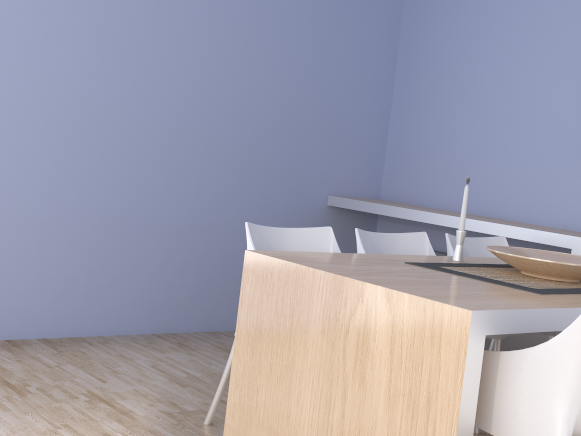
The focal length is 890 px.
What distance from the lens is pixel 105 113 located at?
4.54 meters

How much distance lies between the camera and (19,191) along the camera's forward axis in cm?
431

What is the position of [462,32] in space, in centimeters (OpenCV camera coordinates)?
(105, -114, 539)

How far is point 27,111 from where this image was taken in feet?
14.0

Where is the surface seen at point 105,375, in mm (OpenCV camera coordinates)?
(-817, 694, 3955)

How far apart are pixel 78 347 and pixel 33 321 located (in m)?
0.27

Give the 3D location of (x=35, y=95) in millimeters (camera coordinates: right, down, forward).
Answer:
(-1241, -597, 4297)

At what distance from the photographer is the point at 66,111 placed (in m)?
4.41

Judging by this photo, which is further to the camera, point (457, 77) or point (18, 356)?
point (457, 77)

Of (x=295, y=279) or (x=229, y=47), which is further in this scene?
(x=229, y=47)

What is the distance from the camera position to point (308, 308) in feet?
9.21

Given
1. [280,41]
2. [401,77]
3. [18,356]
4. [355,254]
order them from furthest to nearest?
[401,77], [280,41], [18,356], [355,254]

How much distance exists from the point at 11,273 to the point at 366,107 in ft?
8.15

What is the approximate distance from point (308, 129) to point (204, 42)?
0.91 metres

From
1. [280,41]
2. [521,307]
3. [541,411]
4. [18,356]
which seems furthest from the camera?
[280,41]

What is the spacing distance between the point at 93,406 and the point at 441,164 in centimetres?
282

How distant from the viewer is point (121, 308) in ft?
15.6

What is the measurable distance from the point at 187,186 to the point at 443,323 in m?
2.75

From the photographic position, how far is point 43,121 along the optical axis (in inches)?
171

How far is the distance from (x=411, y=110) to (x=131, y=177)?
1.96 m

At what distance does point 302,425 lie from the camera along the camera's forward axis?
2803 millimetres

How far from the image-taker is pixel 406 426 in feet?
8.10

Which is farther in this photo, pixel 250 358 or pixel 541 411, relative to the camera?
pixel 250 358
